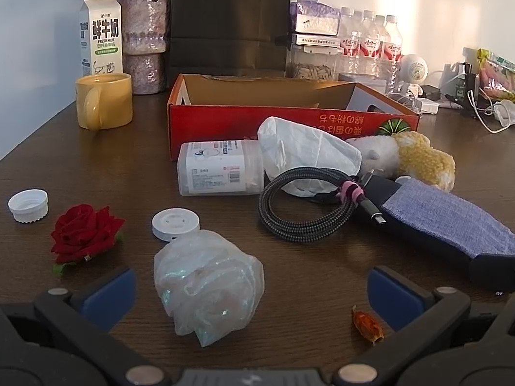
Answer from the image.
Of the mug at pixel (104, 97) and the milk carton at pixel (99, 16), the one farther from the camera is the milk carton.
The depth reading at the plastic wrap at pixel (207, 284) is 0.173 m.
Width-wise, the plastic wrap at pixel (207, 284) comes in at 0.056 m.
